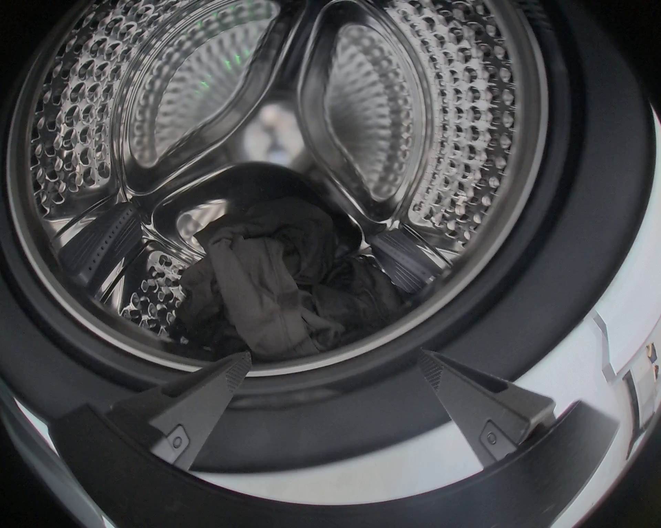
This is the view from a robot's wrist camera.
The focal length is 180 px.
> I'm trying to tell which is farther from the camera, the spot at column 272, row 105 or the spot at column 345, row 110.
The spot at column 345, row 110.
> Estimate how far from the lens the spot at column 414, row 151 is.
26.3 centimetres.
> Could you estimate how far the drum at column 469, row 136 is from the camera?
17.5 centimetres.
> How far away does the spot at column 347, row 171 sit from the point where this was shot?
25.5 centimetres.
